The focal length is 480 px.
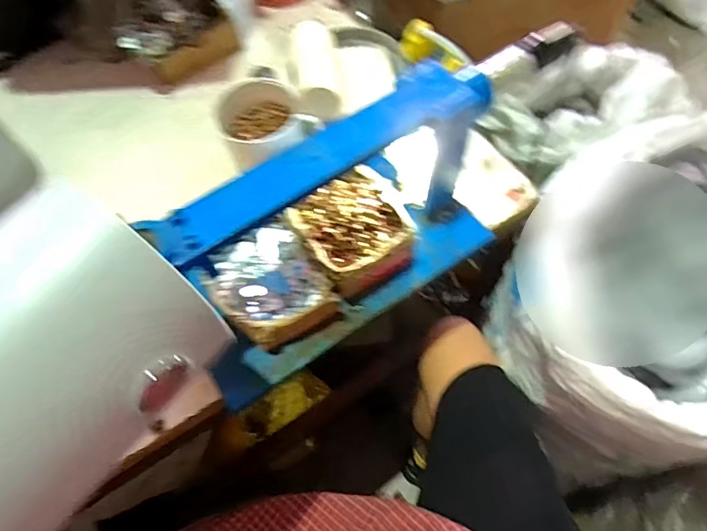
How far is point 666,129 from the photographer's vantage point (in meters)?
0.60

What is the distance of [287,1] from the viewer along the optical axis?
0.84m

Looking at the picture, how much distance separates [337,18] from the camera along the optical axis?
811 millimetres

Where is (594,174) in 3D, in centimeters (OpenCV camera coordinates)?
(30.3, -11.4, 60.2)

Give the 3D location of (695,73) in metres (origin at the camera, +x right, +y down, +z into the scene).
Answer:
(1.020, -0.573, 1.431)

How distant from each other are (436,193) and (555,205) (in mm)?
163

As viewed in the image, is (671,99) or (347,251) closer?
(347,251)

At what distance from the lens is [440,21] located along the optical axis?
0.88 m

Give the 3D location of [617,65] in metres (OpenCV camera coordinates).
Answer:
(0.481, -0.365, 0.875)

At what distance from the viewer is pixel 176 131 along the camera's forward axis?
0.70 metres

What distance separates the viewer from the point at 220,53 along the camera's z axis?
748 mm

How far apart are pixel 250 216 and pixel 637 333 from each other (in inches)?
18.69

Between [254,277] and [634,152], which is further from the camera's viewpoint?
[634,152]

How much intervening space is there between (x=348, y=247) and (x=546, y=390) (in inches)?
12.18

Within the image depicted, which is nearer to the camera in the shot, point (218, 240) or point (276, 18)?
point (218, 240)

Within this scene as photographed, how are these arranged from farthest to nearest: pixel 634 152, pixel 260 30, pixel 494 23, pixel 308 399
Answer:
pixel 308 399
pixel 494 23
pixel 260 30
pixel 634 152

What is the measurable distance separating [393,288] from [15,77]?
70.8cm

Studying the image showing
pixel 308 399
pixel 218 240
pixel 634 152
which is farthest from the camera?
pixel 308 399

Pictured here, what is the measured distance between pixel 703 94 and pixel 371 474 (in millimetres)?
1452

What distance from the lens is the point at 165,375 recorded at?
0.968ft

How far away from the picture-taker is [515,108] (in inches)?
32.30

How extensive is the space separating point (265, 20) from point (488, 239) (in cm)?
54.1

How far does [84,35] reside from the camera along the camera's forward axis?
73.8 centimetres
